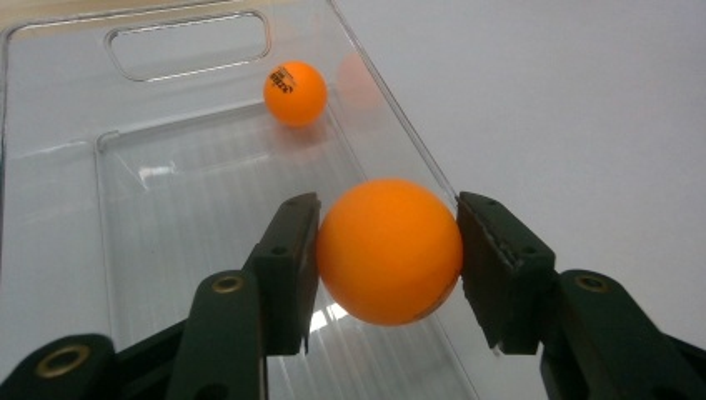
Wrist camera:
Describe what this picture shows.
A dark gripper holds an orange ball over a clear plastic tray that has another orange ball in it, on a pale surface.
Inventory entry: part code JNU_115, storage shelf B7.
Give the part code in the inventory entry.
JNU_115
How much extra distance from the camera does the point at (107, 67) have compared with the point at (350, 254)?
173 millimetres.
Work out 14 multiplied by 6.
14 multiplied by 6 is 84.
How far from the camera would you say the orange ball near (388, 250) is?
84 millimetres.
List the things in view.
Two orange balls, a clear plastic tray, a dark two-fingered gripper and a pale surface.
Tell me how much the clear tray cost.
I can't tell from the photo.
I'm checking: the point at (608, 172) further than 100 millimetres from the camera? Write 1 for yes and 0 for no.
1
